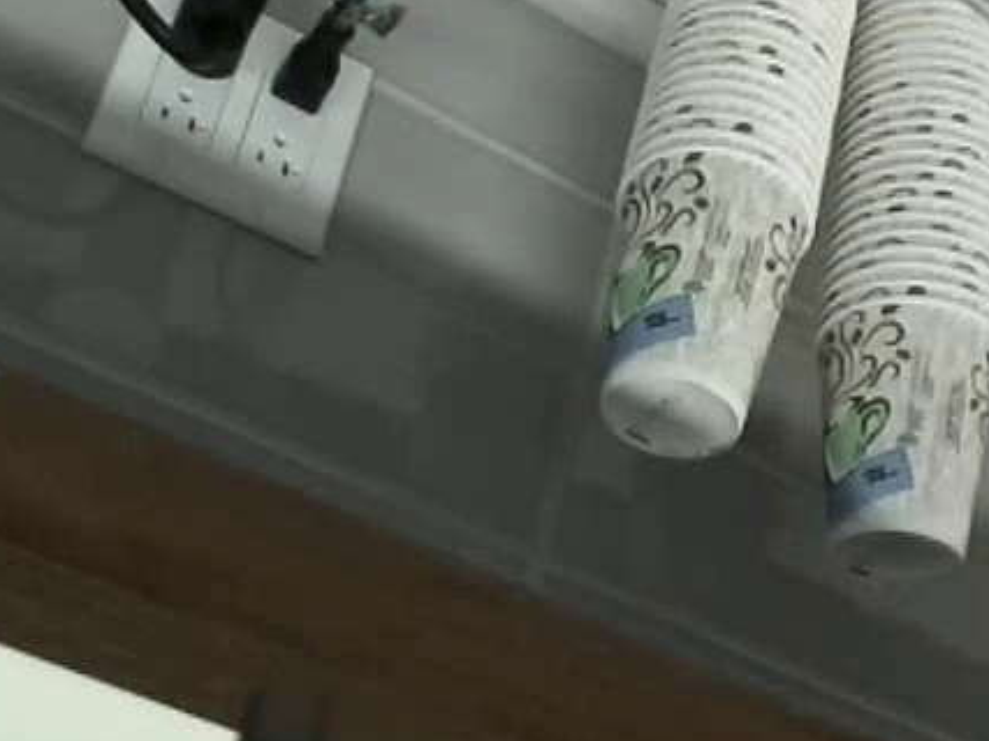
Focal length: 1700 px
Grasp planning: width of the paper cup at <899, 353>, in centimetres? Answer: Approximately 7.0 centimetres.
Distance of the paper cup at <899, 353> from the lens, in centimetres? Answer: Approximately 75.9 centimetres.
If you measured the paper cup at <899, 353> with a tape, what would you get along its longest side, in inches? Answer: Approximately 4.9 inches.
